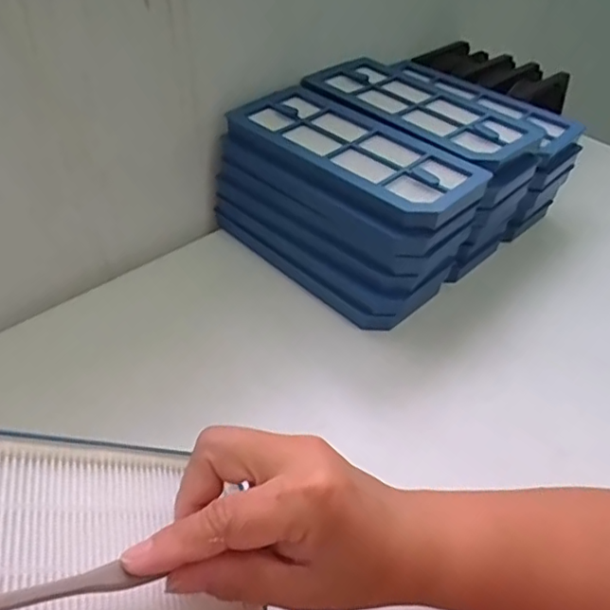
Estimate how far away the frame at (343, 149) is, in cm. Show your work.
Edges: (241, 106), (466, 209)
Actual span ≈ 19.8 cm
Apparent span = √((466 - 241)² + (209 - 106)²) = 247 px
Focal length ≈ 580 px
Depth = focal length × actual span / apparent span = 580 × 19.8 / 247 = 46.5 cm
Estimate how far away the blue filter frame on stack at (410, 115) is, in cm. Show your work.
Edges: (315, 72), (537, 161)
Actual span ≈ 21.3 cm
Apparent span = √((537 - 315)² + (161 - 72)²) = 239 px
Depth = focal length × actual span / apparent span = 580 × 21.3 / 239 = 51.7 cm
